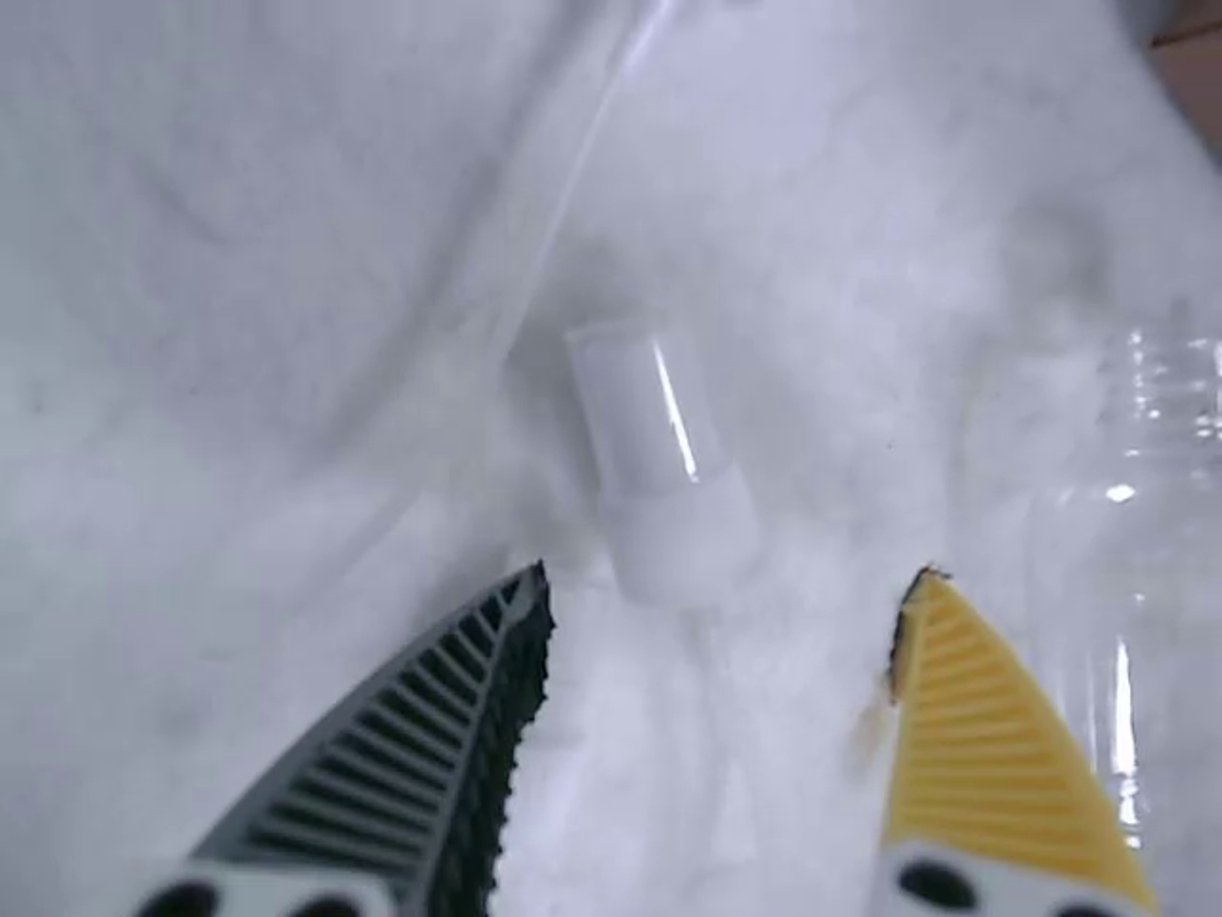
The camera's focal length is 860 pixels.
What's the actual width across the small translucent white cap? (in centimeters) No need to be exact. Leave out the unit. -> 2
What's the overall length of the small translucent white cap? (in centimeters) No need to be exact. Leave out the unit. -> 5
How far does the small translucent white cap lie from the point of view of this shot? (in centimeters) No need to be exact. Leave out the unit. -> 14
